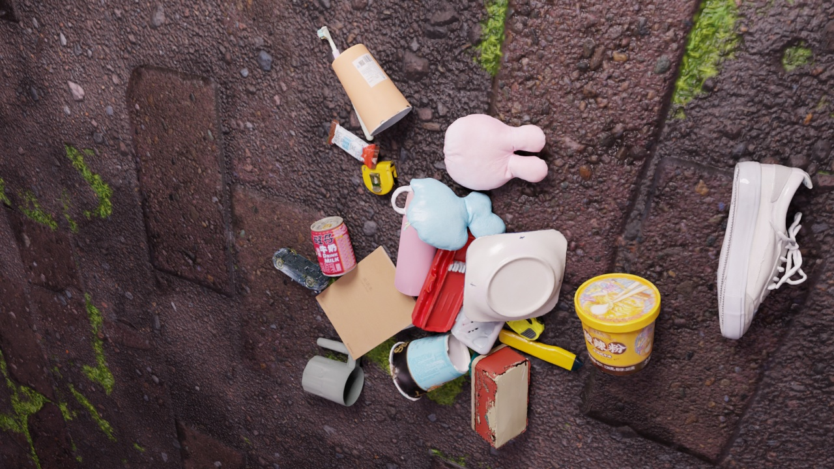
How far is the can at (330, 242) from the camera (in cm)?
108.9
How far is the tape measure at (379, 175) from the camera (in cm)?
100.4
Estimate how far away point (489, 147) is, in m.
0.855
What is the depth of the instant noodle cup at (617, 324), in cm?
89.1
